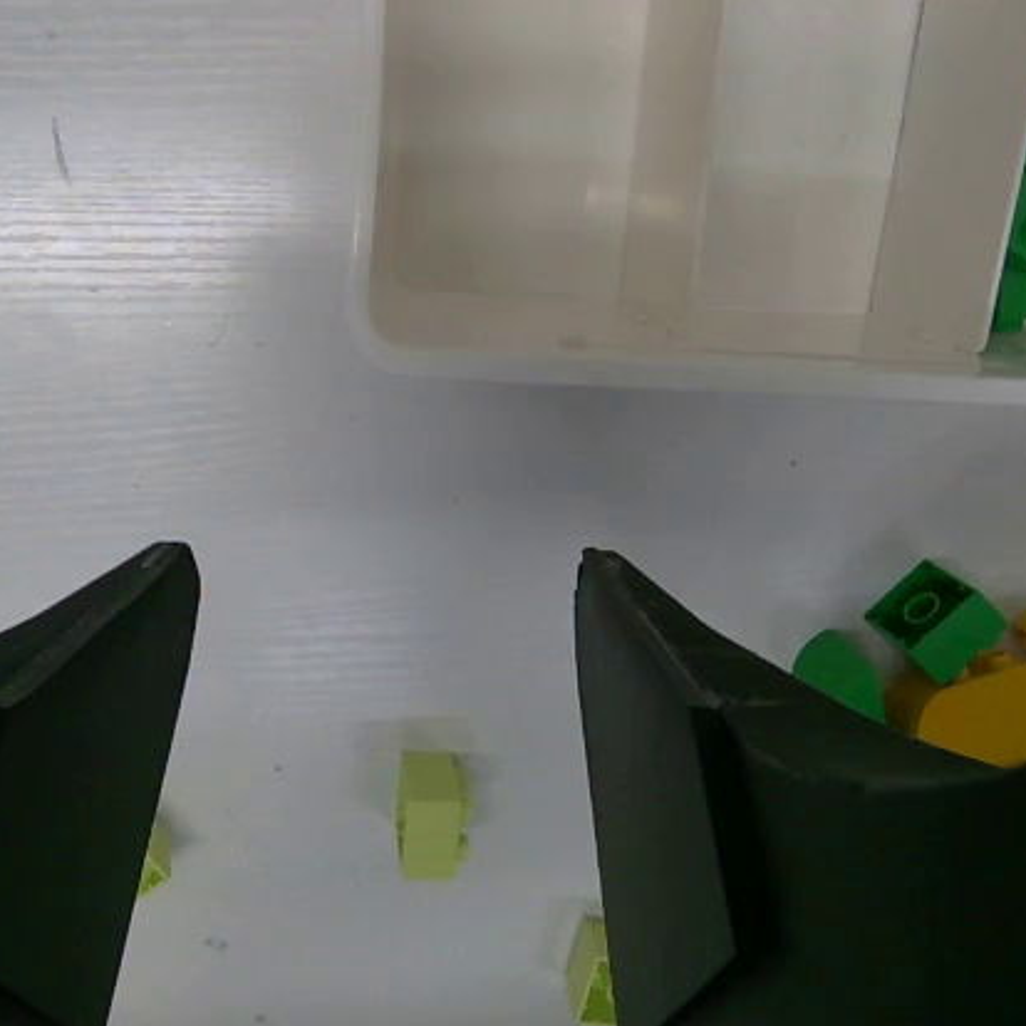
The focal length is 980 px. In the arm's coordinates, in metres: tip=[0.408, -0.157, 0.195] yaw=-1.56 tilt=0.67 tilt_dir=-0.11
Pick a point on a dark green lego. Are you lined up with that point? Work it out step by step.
Dark green lego: pixel (935, 613)
Spot straight below the gripper: (340, 395)
Offset right in the image ≈ 0.205 m
Offset up in the image ≈ -0.074 m
Image right, in the arm's axes = (cos(yaw), sin(yaw)) = (cos(-1.56), sin(-1.56)) = (0.011, -1.000)
Image up, in the arm's axes = (-sin(yaw), cos(yaw)) = (1.000, 0.011)
Move = offset right × image right + offset up × image up = 0.205 × (0.011, -1.000) + (-0.074) × (1.000, 0.011) = (-0.072, -0.206) m
Target = tip + move = (0.408, -0.157) + (-0.072, -0.206) = (0.336, -0.363) m
Length of the move = √((-0.072)² + (-0.206)²) = 0.218 m
Lined up (within 0.02 m)? 0.218 ≥ 0.02, so no
